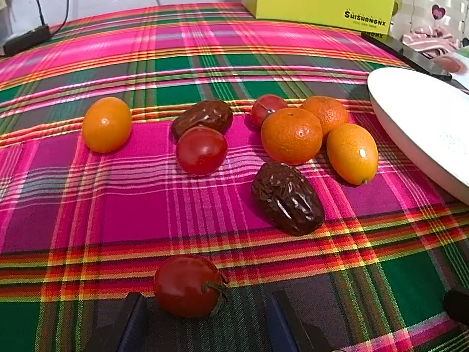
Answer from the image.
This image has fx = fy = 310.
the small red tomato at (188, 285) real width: 2.7 cm
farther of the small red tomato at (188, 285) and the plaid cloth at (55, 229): the plaid cloth
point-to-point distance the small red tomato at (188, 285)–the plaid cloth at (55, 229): 8.9 cm
